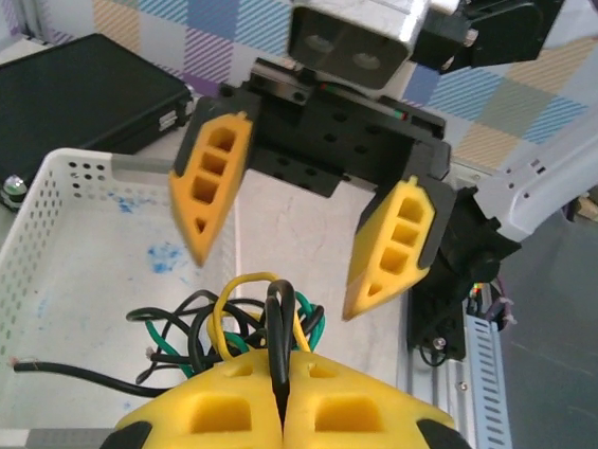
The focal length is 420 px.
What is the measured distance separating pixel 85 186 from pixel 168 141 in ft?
0.56

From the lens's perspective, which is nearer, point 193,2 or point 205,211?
point 205,211

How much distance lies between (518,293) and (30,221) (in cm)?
61.3

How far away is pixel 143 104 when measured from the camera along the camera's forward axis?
555 mm

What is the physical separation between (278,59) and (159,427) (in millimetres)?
729

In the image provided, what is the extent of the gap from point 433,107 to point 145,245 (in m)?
0.53

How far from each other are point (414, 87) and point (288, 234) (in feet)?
1.16

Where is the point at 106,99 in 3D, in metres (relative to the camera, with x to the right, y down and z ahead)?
(-0.260, -0.169, 0.544)

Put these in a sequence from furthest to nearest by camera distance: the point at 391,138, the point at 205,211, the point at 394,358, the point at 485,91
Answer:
1. the point at 485,91
2. the point at 394,358
3. the point at 391,138
4. the point at 205,211

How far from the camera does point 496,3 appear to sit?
223mm

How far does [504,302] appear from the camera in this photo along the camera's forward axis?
57.3 centimetres

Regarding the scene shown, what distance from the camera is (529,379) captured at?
507mm

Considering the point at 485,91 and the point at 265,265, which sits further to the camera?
the point at 485,91

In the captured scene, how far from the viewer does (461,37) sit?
0.14m

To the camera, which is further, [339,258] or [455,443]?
[339,258]

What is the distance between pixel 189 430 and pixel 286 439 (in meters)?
0.02

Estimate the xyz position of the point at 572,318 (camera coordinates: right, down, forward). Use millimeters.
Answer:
(376, 129, 588)

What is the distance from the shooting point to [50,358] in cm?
38.1

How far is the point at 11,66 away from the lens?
53.7cm

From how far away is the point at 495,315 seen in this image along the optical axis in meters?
0.56

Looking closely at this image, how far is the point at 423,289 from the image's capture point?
1.733 ft

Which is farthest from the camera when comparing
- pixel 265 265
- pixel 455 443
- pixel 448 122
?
pixel 448 122

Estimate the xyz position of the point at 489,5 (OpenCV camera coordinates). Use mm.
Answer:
(102, -117, 224)
